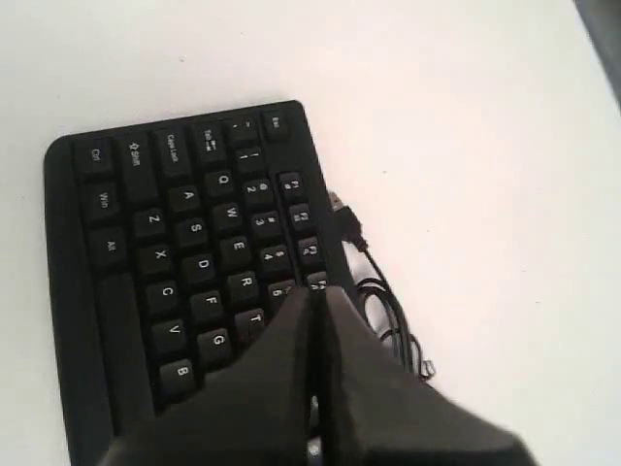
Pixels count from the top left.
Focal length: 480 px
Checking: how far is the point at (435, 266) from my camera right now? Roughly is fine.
29 centimeters.

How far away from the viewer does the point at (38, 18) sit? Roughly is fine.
28 centimeters.

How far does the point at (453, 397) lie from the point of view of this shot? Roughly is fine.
27 centimeters.

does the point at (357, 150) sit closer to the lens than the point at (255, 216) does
No.

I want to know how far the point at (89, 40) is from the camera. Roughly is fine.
28 centimeters.

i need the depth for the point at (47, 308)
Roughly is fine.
24 centimeters.

